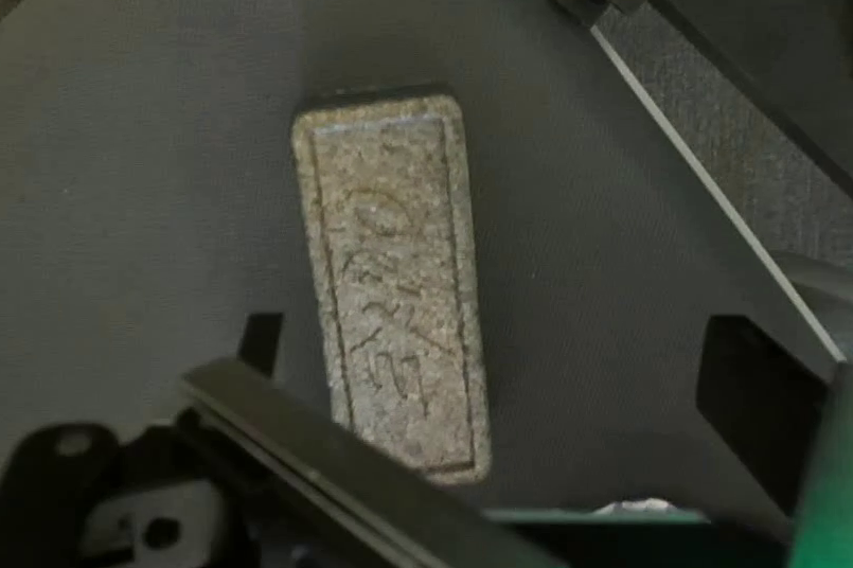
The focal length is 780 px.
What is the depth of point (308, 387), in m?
0.288
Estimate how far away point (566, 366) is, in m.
0.288
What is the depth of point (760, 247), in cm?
27.4
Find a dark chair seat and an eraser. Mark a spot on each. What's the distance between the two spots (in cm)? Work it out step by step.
Dark chair seat: pixel (124, 165), depth ≈ 26.6 cm
Eraser: pixel (394, 281), depth ≈ 25.4 cm
Difference across the image ≈ 10.0 cm
Depth difference = 26.6 - 25.4 = 1.2 cm
Distance = √(difference across the image² + depth difference²) = √(10.0² + 1.2²) = 10.1 cm
